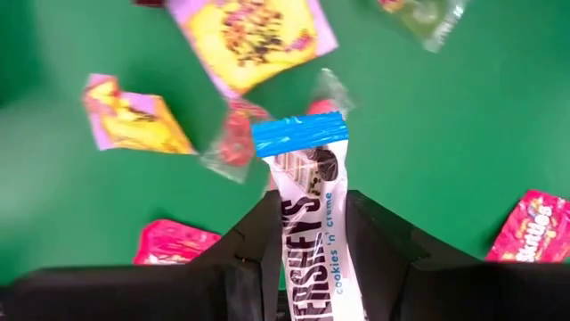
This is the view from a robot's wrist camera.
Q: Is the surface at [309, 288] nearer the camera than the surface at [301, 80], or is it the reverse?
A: the surface at [309, 288]
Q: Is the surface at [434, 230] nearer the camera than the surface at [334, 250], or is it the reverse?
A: the surface at [334, 250]
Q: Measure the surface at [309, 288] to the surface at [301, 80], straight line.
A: approximately 139 millimetres
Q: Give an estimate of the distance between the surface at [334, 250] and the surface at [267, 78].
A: approximately 127 millimetres
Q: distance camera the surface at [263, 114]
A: approximately 206 millimetres
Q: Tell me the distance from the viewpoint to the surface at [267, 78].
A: approximately 190 millimetres
